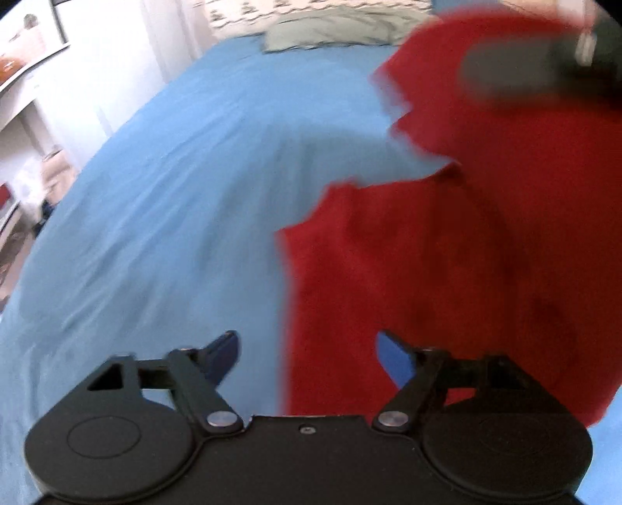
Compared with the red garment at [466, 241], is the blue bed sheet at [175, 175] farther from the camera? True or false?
true

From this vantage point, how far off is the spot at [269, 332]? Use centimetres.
roughly 20.0 centimetres

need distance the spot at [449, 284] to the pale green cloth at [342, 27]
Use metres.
roughly 0.926 metres

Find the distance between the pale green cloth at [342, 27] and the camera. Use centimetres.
roughly 67.2 centimetres

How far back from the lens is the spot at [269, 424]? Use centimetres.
roughly 6.1 centimetres

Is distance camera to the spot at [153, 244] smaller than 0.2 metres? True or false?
false

